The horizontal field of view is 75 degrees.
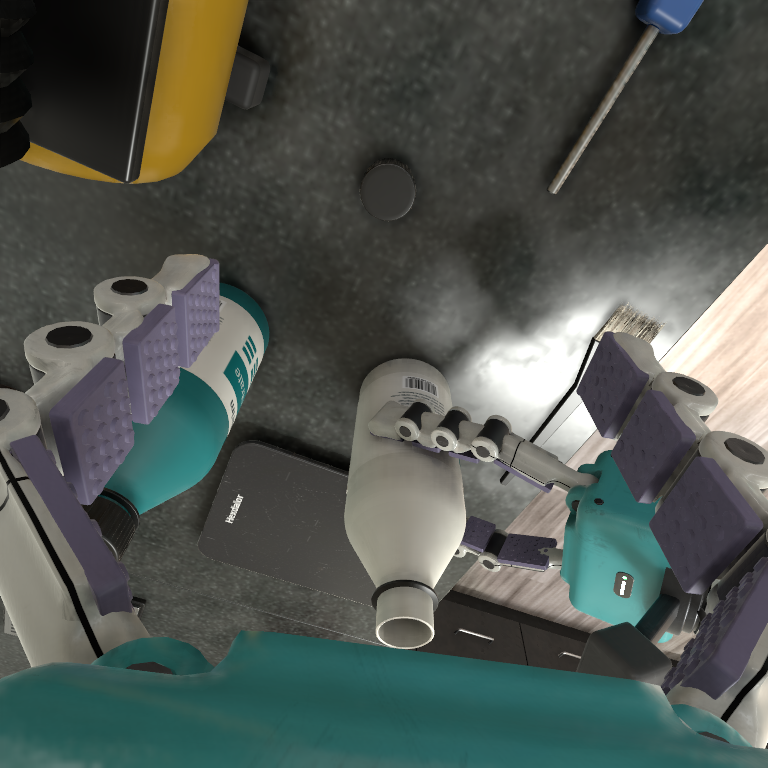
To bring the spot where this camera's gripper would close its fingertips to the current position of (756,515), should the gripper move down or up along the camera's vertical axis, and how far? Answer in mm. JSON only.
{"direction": "down", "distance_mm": 39}

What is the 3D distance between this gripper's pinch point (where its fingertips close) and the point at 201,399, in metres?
0.154

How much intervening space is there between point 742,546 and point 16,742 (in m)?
0.108

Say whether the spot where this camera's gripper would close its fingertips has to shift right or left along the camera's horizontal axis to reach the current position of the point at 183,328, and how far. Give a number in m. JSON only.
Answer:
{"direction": "left", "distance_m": 0.058}

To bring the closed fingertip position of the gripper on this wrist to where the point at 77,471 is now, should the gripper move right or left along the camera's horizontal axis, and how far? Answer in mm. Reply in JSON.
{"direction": "left", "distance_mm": 61}

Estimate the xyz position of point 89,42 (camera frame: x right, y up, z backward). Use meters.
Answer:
(-0.093, 0.108, -0.158)

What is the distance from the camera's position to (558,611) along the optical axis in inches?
81.48

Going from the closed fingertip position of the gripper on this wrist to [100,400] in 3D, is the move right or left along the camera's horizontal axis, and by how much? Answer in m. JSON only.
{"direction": "left", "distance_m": 0.058}

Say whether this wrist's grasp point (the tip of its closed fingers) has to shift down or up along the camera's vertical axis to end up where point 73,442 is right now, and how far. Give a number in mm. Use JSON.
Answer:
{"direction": "down", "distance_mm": 25}

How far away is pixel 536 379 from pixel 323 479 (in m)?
0.197

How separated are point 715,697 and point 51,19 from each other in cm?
23.1

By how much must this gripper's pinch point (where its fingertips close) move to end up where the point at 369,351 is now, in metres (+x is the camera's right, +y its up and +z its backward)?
(-0.019, 0.009, -0.234)

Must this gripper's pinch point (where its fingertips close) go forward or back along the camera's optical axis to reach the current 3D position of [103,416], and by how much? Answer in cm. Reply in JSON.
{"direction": "back", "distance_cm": 5.8}

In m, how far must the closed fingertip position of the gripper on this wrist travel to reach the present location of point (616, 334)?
0.060

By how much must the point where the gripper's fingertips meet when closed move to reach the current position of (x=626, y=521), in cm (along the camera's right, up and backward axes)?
(10.2, -7.7, -7.8)

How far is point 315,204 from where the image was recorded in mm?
323

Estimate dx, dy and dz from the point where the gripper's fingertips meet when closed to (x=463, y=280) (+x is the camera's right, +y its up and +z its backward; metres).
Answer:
(0.048, 0.056, -0.200)

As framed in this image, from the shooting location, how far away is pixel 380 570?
0.258 metres

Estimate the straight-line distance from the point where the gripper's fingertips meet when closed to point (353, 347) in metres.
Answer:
0.235

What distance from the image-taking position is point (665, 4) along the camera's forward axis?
0.796 feet
